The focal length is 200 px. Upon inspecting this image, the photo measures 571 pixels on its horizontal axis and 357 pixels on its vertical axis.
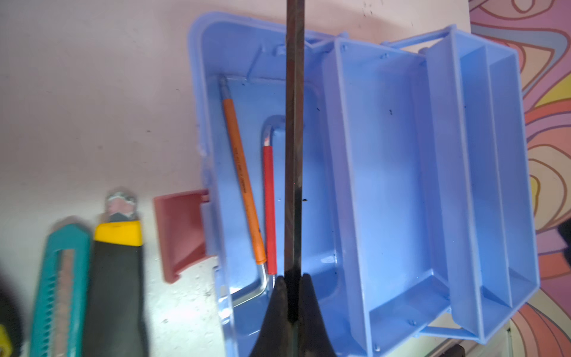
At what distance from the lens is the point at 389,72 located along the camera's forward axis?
197 millimetres

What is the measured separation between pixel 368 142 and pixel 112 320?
24.8cm

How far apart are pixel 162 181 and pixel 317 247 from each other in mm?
180

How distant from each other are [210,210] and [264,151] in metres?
0.097

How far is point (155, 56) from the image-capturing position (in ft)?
0.591

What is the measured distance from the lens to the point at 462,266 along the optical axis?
163 millimetres

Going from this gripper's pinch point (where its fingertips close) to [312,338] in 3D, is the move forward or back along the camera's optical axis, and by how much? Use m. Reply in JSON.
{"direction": "back", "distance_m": 0.034}

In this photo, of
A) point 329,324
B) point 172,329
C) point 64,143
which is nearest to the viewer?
point 64,143

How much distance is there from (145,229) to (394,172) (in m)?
0.236

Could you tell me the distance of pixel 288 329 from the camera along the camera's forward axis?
0.243ft

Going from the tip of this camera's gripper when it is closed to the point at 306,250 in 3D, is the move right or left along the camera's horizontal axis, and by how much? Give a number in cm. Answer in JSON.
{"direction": "right", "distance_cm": 2.3}

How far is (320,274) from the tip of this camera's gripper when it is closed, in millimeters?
167

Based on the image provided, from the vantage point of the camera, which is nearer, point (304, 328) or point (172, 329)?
point (304, 328)

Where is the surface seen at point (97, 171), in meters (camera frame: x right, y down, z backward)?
(-0.154, -0.003, -0.161)

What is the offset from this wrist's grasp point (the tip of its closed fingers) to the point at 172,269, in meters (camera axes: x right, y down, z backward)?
(-0.067, 0.001, -0.023)

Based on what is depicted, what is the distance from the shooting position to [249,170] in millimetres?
210

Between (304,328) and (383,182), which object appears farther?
(383,182)

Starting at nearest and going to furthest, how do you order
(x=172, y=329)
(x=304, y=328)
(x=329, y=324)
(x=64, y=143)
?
(x=304, y=328)
(x=64, y=143)
(x=172, y=329)
(x=329, y=324)

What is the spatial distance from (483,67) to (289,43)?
8.09 inches

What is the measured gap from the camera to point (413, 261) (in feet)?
0.680

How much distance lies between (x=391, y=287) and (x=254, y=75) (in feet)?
0.790

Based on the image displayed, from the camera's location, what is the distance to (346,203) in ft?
0.506

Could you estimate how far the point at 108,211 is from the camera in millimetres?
163

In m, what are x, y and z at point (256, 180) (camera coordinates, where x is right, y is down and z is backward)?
(-0.034, 0.005, -0.213)

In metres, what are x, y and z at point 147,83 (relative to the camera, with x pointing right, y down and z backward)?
(-0.125, -0.076, -0.177)

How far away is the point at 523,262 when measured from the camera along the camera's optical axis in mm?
213

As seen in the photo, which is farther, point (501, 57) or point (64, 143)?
point (501, 57)
